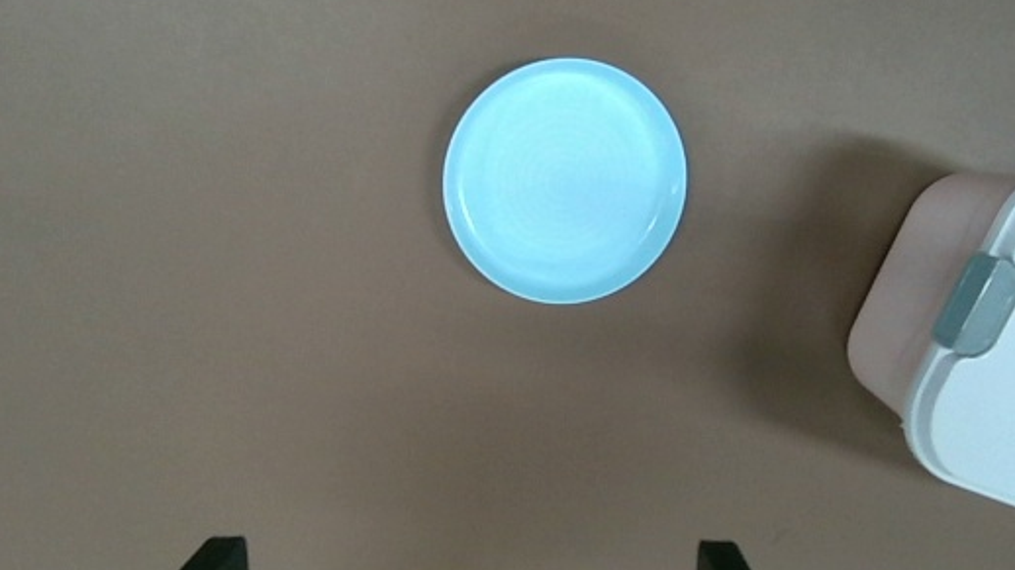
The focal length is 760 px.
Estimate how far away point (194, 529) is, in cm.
64.2
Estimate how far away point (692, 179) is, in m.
0.607
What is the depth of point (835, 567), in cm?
71.8
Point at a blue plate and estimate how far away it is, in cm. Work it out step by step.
Position in the image: (565, 179)
Edge pixels: (565, 59), (565, 304)
Apparent size = 304 - 59 = 245 px
Actual size ≈ 18.7 cm
Depth = focal length · actual size / apparent size = 760 · 18.7 / 245 = 58.0 cm
